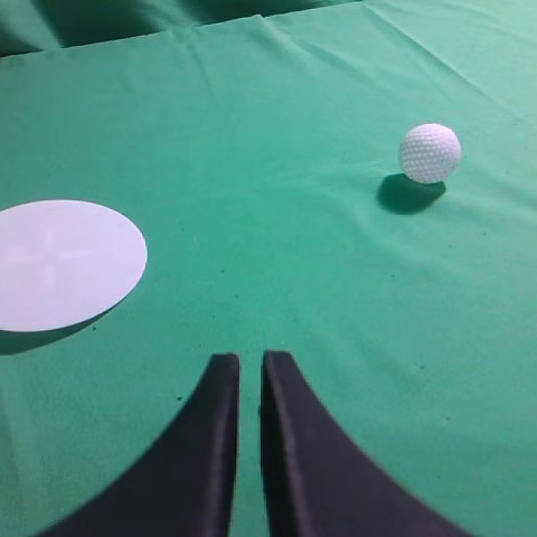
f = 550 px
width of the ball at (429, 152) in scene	1.5 in.
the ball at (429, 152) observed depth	14.0 in.
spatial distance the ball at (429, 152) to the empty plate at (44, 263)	10.0 in.
